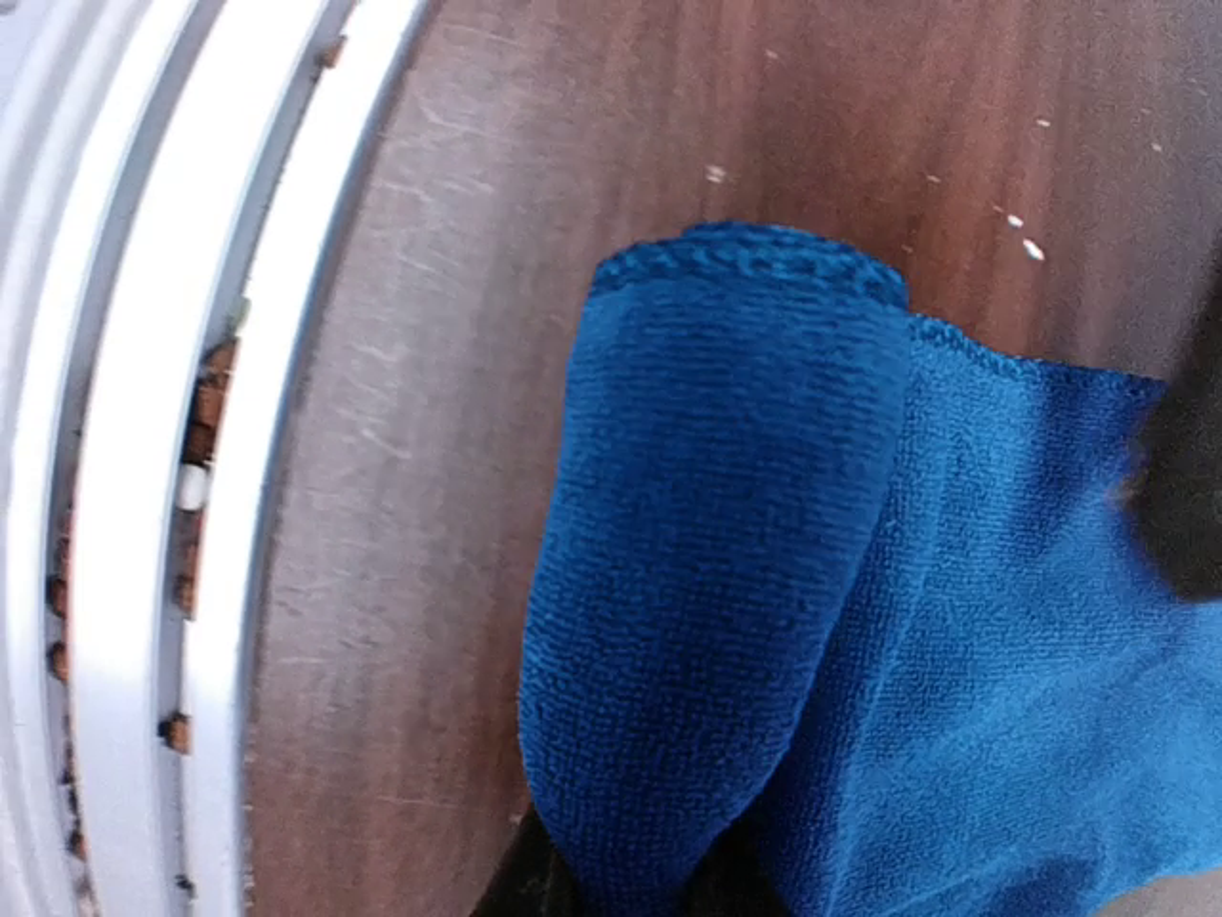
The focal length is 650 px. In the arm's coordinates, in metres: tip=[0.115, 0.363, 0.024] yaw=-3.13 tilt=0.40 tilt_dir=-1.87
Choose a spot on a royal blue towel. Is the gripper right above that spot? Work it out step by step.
Royal blue towel: at (969, 602)
Going straight down, the gripper lands at: (620, 759)
Offset right in the picture ≈ 0.060 m
Offset up in the picture ≈ 0.027 m
Picture right, in the arm's axes = (cos(yaw), sin(yaw)) = (cos(-3.13), sin(-3.13)) = (-1.000, -0.012)
Picture up, in the arm's axes = (-sin(yaw), cos(yaw)) = (0.012, -1.000)
Move = offset right × picture right + offset up × picture up = 0.060 × (-1.000, -0.012) + 0.027 × (0.012, -1.000) = (-0.060, -0.028) m
Target = tip + move = (0.115, 0.363) + (-0.060, -0.028) = (0.055, 0.335) m
Length of the move = √((-0.060)² + (-0.028)²) = 0.066 m
Lined up (within 0.02 m)? 0.066 ≥ 0.02, so no
